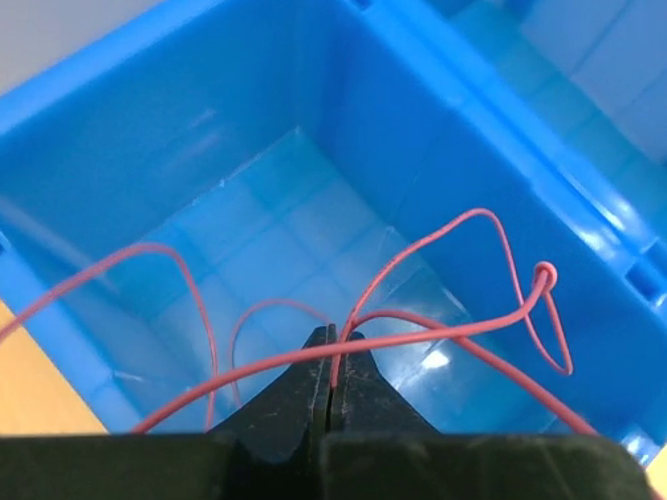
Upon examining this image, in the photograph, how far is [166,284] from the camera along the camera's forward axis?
0.835 feet

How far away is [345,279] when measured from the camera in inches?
10.28

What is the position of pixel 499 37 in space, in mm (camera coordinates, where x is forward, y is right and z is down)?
(312, 99, -127)

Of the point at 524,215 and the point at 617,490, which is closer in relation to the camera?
the point at 617,490

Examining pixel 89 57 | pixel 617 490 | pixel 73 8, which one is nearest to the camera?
pixel 617 490

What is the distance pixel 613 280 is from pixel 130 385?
14.8 cm

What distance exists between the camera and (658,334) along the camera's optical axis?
0.16m

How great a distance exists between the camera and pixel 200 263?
0.849 ft

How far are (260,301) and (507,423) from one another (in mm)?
134

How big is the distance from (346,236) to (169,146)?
0.10 meters

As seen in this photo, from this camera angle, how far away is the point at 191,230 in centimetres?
26.3

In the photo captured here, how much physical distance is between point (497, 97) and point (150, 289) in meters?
0.18

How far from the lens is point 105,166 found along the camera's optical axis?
200mm

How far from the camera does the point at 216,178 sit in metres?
0.27

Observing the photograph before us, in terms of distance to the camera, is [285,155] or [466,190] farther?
[285,155]

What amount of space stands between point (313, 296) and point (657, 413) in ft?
0.51

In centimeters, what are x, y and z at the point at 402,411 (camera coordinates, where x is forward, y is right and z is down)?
(8.5, 1.2, 2.7)

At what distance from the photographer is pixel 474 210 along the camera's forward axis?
0.20 meters

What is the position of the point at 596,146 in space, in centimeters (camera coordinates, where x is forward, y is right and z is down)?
(29.6, 15.3, -6.0)

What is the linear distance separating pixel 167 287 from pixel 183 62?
4.39 inches

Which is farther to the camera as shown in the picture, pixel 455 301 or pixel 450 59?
pixel 455 301

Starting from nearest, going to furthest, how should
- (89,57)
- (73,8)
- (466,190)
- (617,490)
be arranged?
(617,490) → (89,57) → (466,190) → (73,8)

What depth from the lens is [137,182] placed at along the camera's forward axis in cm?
22.3
